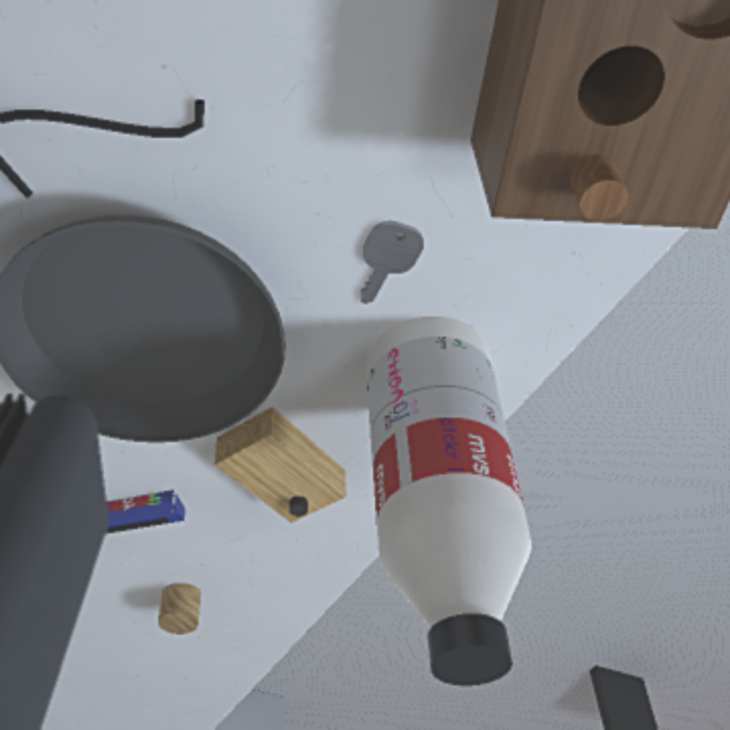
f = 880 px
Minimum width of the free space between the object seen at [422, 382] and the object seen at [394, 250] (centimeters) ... 2 cm
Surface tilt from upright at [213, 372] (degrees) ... 90°
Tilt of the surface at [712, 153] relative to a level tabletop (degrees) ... 0°
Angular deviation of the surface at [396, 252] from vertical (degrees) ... 90°
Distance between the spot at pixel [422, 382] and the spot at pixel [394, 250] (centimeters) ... 6 cm
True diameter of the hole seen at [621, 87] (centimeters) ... 3 cm
